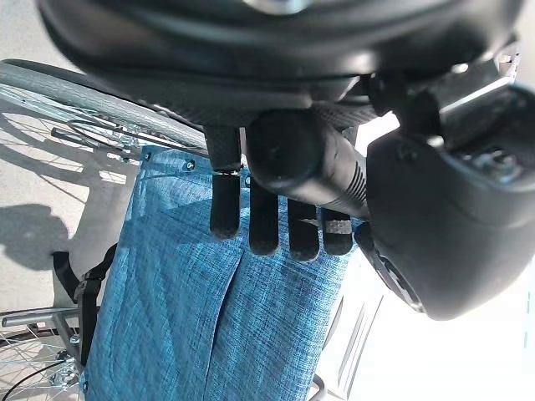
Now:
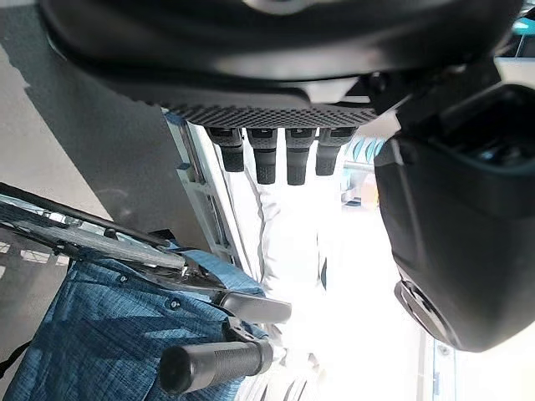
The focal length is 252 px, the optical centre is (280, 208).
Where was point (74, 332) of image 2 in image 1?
[153, 224]
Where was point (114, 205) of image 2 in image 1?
hidden
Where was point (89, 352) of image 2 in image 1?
[169, 240]
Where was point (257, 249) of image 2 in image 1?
hidden
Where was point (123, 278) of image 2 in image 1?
[189, 165]
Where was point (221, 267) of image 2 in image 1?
hidden
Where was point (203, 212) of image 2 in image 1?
hidden
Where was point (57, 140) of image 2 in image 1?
hidden
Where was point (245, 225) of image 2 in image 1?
hidden
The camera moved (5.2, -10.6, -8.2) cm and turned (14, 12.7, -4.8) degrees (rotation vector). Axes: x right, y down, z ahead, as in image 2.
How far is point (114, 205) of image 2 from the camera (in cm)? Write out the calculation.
In image 1: hidden, so can't triangulate
Depth by eye ~ 87.8 cm
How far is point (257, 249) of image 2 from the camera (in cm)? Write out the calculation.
In image 1: hidden, so can't triangulate
Depth by eye ~ 77.4 cm
